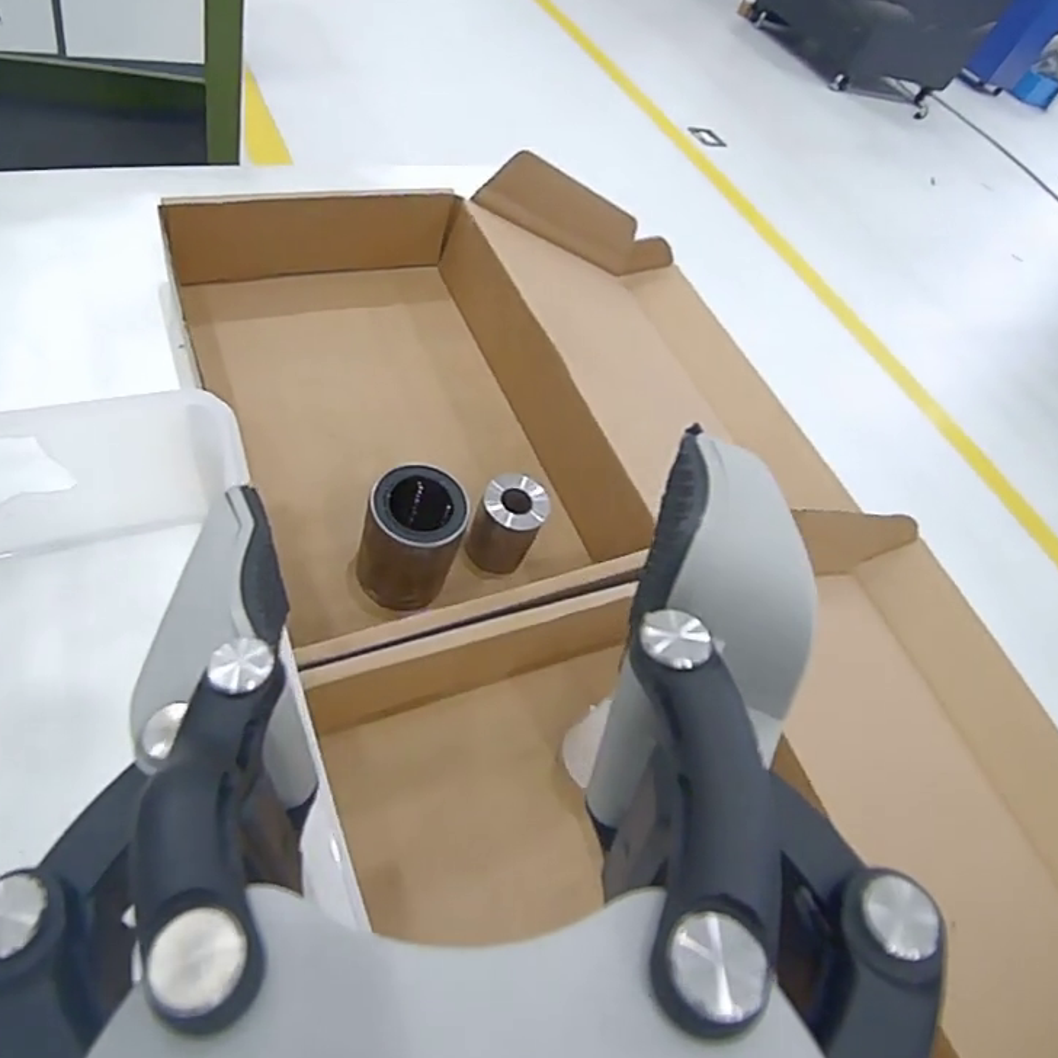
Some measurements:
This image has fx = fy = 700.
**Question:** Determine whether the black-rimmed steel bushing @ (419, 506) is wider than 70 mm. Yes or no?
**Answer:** No.

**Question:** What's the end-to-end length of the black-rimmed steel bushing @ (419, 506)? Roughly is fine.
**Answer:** 81 mm.

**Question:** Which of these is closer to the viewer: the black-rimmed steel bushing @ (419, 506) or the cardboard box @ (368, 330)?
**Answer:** The black-rimmed steel bushing.

